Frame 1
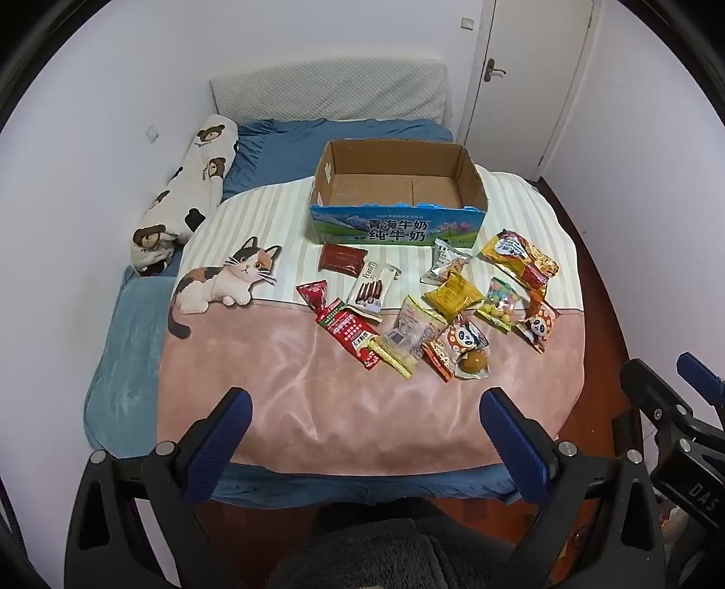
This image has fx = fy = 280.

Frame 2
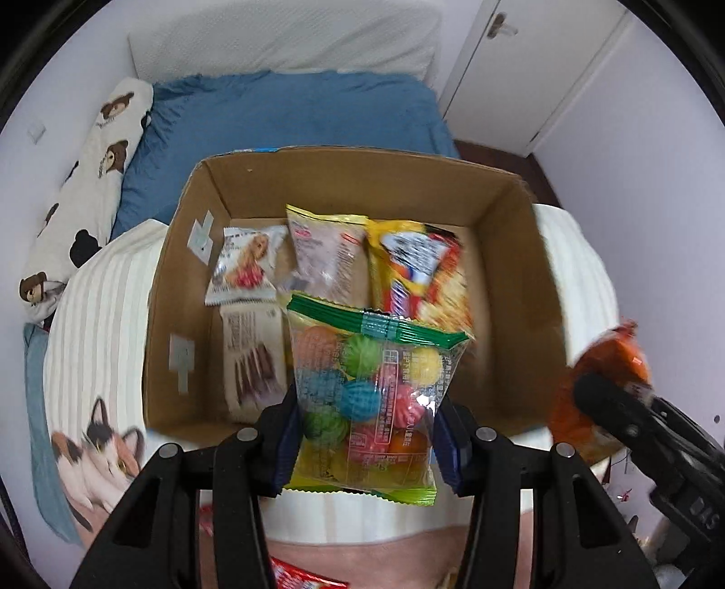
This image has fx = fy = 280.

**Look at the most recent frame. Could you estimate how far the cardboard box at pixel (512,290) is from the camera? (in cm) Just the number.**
24.7

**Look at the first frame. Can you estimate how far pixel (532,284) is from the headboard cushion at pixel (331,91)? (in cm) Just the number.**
130.8

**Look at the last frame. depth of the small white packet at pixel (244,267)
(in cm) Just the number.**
23.8

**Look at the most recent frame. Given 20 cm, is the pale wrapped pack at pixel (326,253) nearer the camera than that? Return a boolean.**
False

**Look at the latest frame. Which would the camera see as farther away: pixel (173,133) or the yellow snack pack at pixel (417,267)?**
pixel (173,133)

